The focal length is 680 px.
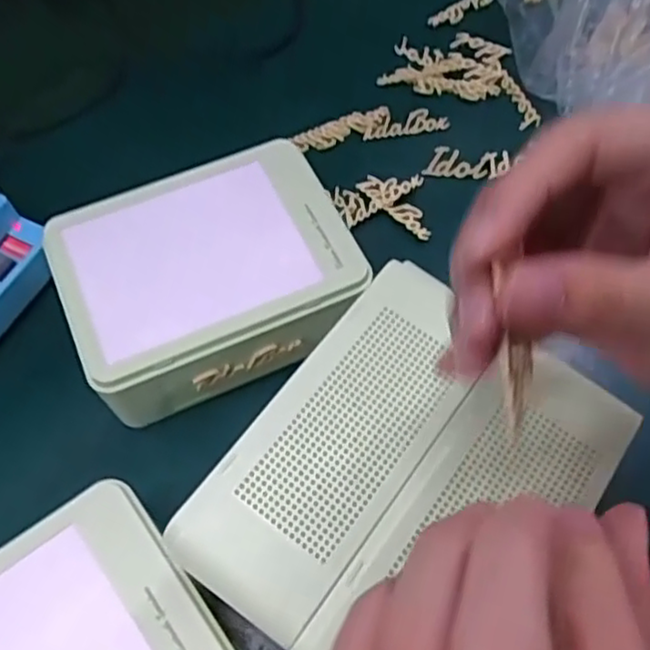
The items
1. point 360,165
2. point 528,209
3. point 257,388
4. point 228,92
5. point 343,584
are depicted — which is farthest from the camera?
point 228,92

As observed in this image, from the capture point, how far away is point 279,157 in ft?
1.162

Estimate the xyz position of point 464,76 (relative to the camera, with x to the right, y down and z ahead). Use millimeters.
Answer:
(94, -166, 454)

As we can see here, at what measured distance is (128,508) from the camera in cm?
27.0

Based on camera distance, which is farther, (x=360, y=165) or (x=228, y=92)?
(x=228, y=92)

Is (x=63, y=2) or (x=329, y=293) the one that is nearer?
(x=329, y=293)

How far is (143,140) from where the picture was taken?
521 millimetres

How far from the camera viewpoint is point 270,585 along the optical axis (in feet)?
0.695

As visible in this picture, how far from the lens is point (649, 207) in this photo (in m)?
0.172

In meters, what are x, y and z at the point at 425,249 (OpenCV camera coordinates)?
(0.058, -0.043, 0.388)

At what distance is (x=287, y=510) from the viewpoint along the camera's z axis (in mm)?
220

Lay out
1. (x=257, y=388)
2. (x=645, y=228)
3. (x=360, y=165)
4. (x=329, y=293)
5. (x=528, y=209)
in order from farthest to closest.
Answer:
(x=360, y=165), (x=257, y=388), (x=329, y=293), (x=645, y=228), (x=528, y=209)

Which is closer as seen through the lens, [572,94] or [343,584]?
[343,584]

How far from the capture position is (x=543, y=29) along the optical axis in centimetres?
46.3

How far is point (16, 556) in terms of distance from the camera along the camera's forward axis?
10.44 inches

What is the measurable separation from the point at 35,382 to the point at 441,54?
33.2 cm

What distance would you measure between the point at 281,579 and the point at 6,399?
21.1 cm

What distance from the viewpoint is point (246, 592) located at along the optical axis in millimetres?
213

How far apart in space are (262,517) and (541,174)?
0.134 m

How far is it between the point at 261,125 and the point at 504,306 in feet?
1.409

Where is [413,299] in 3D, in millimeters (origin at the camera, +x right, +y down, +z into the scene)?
(33, -9, 256)

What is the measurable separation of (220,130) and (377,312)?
0.337 m

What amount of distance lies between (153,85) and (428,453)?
1.309 feet
